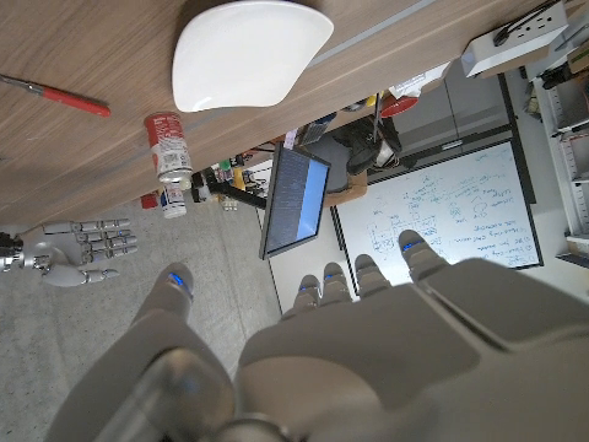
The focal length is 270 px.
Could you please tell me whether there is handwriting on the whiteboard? Yes, there is handwriting on the whiteboard.
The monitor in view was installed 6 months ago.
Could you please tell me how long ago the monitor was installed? 6 months ago
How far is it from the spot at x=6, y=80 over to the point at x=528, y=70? 2.60 m
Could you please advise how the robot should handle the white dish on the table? Grip it gently by the rim and keep it level while lifting.
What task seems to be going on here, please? A robot handling items on a table
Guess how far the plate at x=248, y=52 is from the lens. 0.39 m
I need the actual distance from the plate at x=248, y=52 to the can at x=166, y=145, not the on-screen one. 0.21 m
